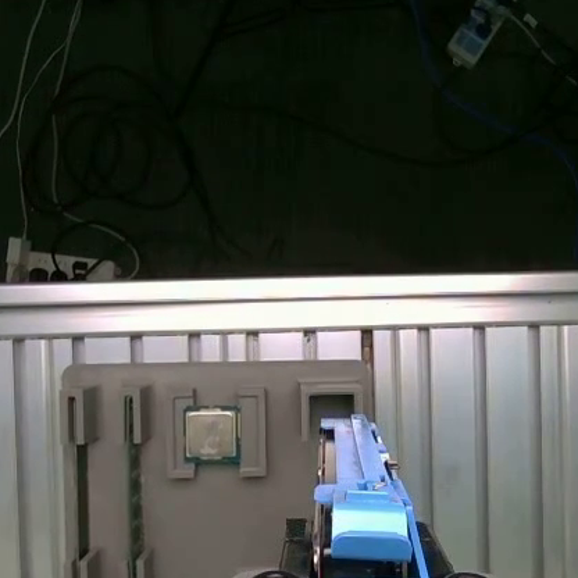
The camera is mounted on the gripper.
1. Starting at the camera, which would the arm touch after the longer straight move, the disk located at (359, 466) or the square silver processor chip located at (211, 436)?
The square silver processor chip
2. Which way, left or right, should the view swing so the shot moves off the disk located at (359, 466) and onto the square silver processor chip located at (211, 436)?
Left
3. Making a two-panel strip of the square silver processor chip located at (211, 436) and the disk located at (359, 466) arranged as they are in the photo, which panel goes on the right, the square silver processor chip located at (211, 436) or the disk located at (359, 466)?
The disk
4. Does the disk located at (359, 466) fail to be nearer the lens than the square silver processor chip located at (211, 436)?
No
